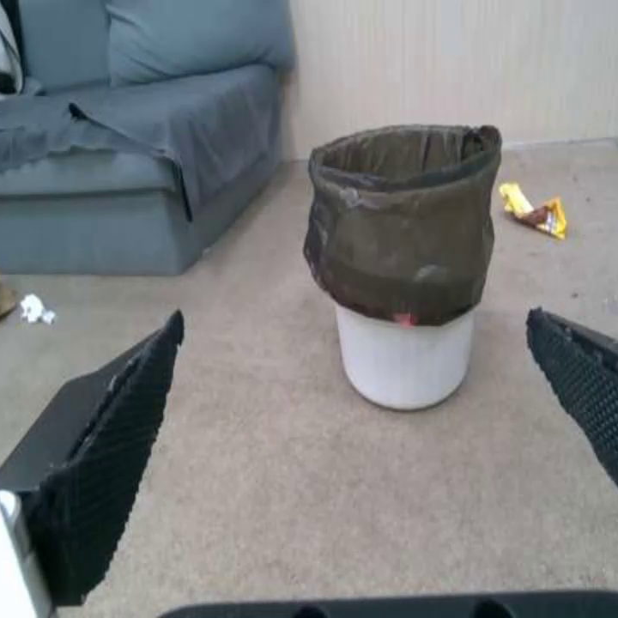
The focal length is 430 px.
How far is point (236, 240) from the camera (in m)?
1.16
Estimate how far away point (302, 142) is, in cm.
169.0
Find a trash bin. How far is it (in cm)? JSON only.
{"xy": [402, 234], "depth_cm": 47.5}
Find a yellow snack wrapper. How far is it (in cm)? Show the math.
Location: (548, 217)
Edge pixels: (500, 193), (567, 221)
Apparent size = √((567 − 500)² + (221 − 193)²) = 73 px
Real size ≈ 17.4 cm
Distance from the camera = focal length × real size / apparent size = 430 × 17.4 / 73 = 102.5 cm
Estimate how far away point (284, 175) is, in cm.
158.2
